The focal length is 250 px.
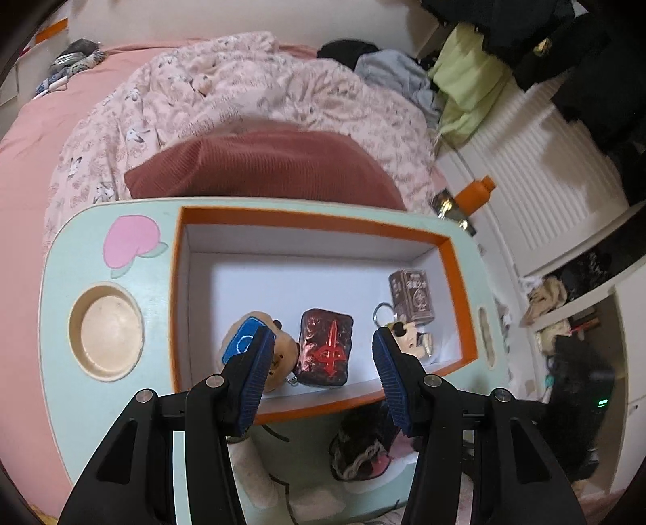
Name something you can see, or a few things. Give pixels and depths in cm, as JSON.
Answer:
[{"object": "bear plush", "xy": [283, 343], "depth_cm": 16.4}, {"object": "brown card pack", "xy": [412, 297], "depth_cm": 23.3}, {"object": "dark red tile", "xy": [325, 349], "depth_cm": 17.5}, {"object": "orange box", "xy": [311, 224], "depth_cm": 18.5}, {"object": "white roll", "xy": [259, 473], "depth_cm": 14.1}, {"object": "maroon cushion", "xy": [259, 166], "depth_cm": 22.3}]

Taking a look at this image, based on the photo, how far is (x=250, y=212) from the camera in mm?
157

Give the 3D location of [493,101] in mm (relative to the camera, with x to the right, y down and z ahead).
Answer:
(615, -603, 564)

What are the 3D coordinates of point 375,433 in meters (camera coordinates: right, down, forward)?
(0.043, 0.130, 0.165)

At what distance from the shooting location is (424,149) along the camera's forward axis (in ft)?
2.447

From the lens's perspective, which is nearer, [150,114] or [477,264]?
[477,264]

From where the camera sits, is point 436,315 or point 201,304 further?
point 436,315

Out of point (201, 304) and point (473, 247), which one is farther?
point (473, 247)

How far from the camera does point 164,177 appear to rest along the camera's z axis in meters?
0.221

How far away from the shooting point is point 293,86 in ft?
1.867

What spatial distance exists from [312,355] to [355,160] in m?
0.240

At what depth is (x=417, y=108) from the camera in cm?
78.3

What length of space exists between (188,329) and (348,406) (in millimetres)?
124

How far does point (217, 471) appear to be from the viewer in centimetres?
3.9

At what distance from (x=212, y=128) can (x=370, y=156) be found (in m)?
0.257

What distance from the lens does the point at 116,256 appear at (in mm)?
155

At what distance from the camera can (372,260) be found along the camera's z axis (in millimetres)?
253

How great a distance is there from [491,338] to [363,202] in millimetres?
280
